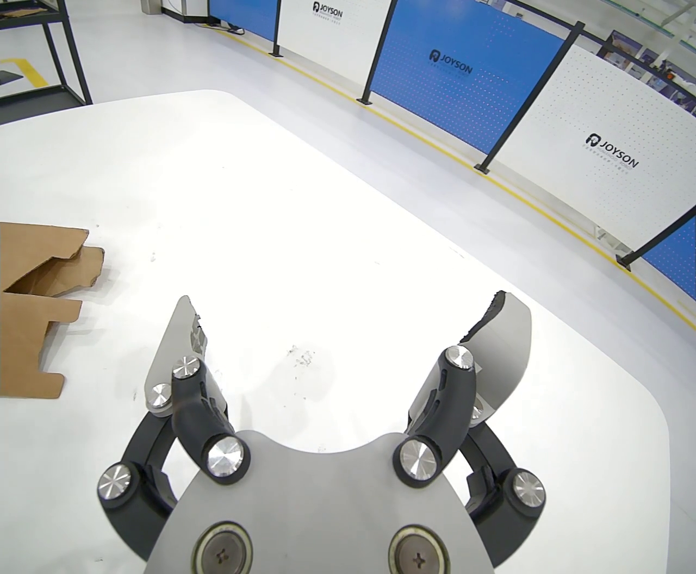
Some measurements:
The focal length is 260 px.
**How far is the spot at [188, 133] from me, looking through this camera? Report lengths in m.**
Roughly 0.438 meters from the viewpoint.

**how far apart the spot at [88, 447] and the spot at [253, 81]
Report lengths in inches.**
I'd say 120.9 inches.

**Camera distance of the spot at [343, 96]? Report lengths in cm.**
268.6 centimeters.

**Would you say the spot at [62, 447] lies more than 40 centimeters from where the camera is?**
no

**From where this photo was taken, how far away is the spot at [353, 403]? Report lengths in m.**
The spot at [353, 403] sits about 0.236 meters away.

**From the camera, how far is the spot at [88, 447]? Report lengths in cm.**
It's roughly 18.0 centimeters from the lens.

